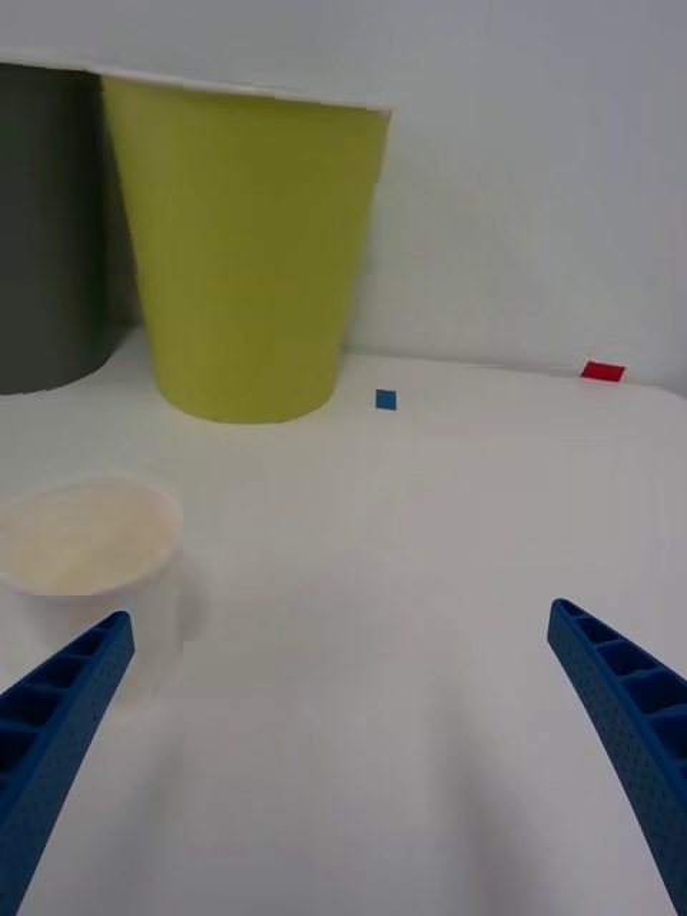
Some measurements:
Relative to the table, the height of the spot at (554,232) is 14.2 cm.
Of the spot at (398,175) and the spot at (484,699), the spot at (484,699) is lower.
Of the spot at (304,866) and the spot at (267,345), the spot at (304,866) is lower.
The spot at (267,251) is 13.9 cm above the table.
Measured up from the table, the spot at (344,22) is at 27.8 cm.
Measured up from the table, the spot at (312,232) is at 15.2 cm.
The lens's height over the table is 23.3 cm.
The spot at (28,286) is 9.1 cm above the table.
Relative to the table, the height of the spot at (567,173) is 19.3 cm.
